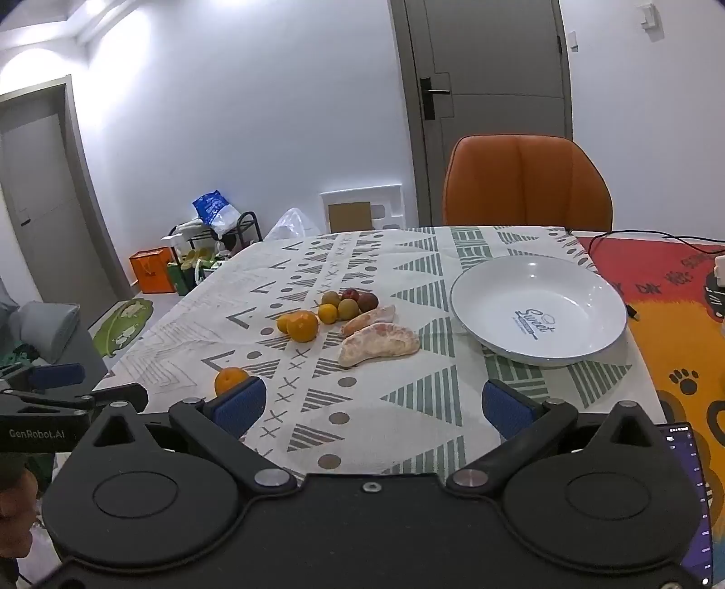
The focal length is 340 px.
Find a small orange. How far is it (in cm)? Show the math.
Position in the image: (303, 325)
Endpoints: (286, 326), (318, 326)
Apparent span = 318 - 286 = 32 px
True span ~ 3.8 cm
Depth = focal length * true span / apparent span = 340 * 3.8 / 32 = 40.4 cm
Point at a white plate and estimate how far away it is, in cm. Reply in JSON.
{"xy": [539, 311], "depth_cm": 37.4}
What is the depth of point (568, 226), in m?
0.80
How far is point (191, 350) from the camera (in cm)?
40.9
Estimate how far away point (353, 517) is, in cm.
4.7
